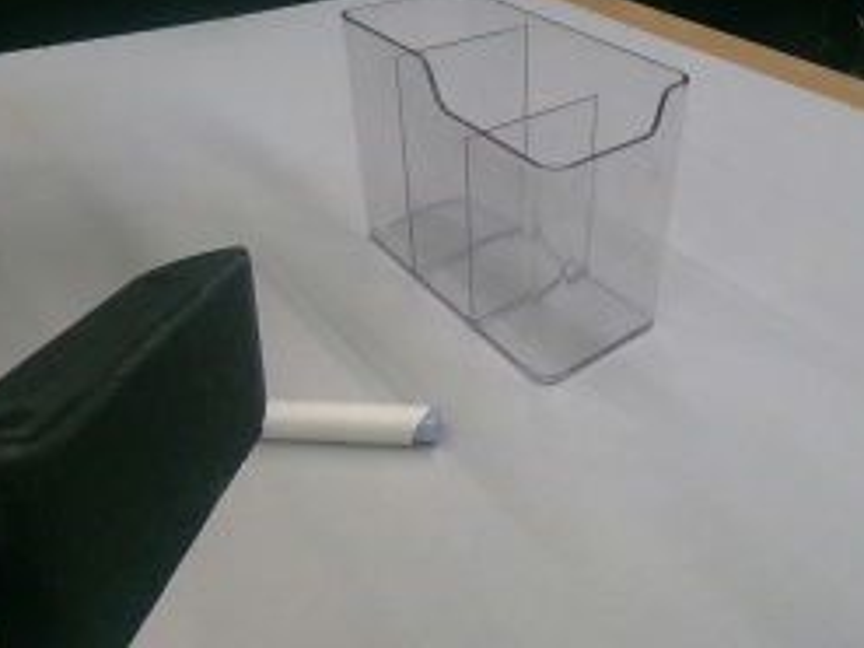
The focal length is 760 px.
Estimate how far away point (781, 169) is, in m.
0.415
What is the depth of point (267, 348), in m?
0.280
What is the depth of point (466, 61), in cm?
28.7
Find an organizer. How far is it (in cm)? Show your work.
Pixel: (571, 120)
Edges: (475, 325), (522, 13)
Apparent size = √((522 - 475)² + (325 - 13)²) = 316 px
Actual size ≈ 12.3 cm
Depth = focal length × actual size / apparent size = 760 × 12.3 / 316 = 29.6 cm
